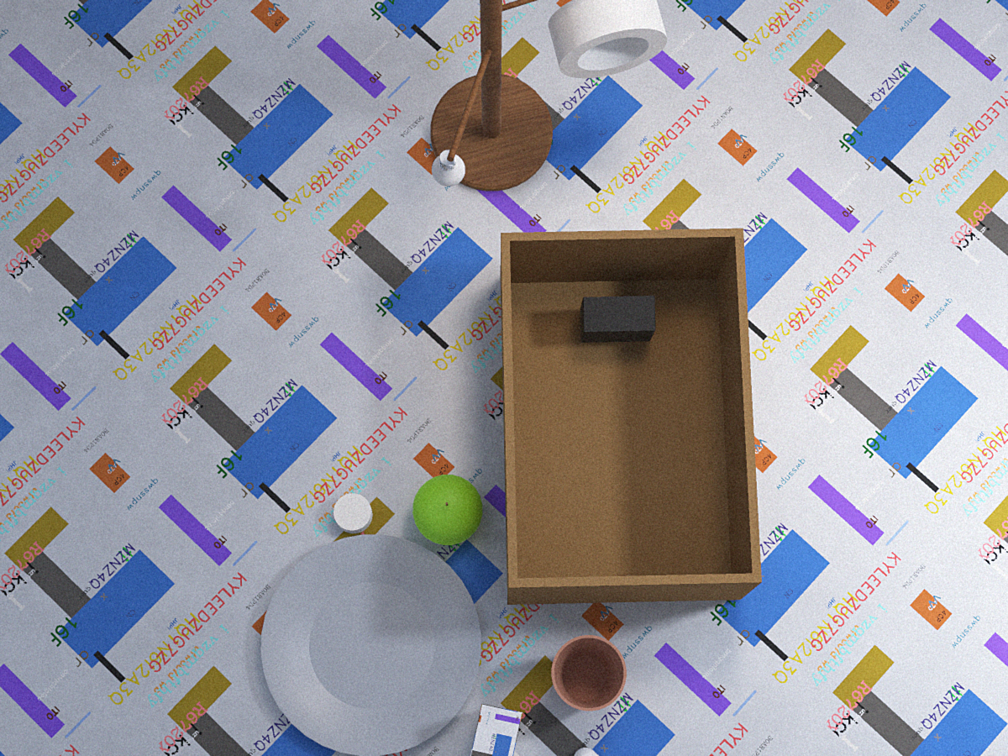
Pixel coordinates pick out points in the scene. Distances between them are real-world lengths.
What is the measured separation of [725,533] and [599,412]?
0.197 m

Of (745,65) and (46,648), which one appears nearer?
(46,648)

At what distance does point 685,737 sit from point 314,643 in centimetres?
42.1

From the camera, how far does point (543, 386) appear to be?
213.2cm

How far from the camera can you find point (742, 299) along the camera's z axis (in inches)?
78.07

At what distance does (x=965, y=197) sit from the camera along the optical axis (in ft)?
7.179

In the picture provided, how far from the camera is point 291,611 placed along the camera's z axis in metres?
2.064

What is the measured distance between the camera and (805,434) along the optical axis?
83.63 inches

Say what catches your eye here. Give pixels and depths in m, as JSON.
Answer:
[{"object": "cap", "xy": [353, 513], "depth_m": 2.077}, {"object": "box", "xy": [617, 318], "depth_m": 2.074}]

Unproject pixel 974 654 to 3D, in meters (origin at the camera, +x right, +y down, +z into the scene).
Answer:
(0.522, 0.307, 2.070)

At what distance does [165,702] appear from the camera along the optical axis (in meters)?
2.054

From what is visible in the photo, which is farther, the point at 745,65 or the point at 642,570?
the point at 745,65

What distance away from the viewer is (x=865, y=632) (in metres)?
2.075

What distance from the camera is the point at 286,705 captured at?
2.035m

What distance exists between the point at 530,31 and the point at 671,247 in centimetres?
36.9

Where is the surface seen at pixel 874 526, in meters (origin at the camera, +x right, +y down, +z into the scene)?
(0.417, 0.167, 2.101)

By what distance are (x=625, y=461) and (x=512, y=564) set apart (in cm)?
25.2
